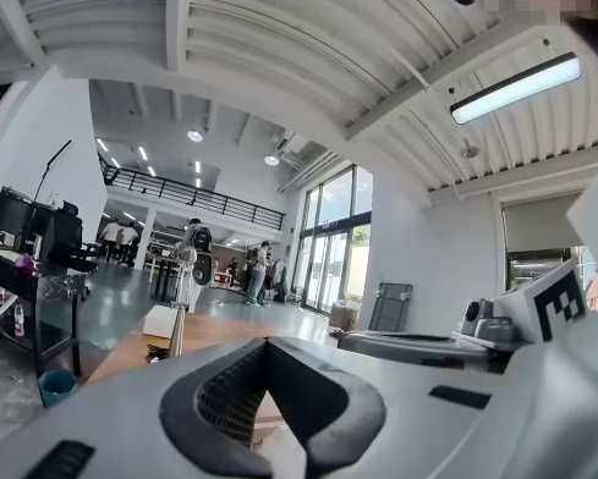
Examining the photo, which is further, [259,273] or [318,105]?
[259,273]

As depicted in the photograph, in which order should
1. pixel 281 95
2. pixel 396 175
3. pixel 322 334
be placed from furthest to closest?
pixel 322 334 → pixel 396 175 → pixel 281 95

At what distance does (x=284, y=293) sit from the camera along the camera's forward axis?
20.703ft

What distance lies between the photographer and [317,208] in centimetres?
671.6

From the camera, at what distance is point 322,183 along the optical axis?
6927 millimetres

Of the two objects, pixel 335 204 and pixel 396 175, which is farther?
pixel 335 204

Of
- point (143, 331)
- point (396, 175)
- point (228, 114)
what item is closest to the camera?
point (143, 331)

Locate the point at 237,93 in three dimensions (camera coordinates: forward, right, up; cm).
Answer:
(141.3, -51.0, 137.8)

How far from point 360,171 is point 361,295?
3.507 meters

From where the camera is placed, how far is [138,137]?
201.77 inches

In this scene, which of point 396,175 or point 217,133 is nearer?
point 396,175

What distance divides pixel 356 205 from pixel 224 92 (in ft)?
14.619

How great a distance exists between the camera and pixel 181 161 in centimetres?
646.8

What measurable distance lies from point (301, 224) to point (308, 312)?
11.181 feet

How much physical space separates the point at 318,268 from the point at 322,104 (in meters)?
4.785

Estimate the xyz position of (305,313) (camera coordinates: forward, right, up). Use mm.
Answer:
(4979, 211, -2065)

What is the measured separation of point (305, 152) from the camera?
6662 mm

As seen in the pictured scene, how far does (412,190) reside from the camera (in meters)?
2.739

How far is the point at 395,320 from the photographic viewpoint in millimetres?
2917

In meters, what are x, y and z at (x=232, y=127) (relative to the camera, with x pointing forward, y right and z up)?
(6.327, -2.422, 4.440)

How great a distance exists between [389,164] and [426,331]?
8.296 ft

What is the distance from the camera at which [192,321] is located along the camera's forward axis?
39.74 inches

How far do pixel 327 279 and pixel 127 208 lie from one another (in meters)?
7.617
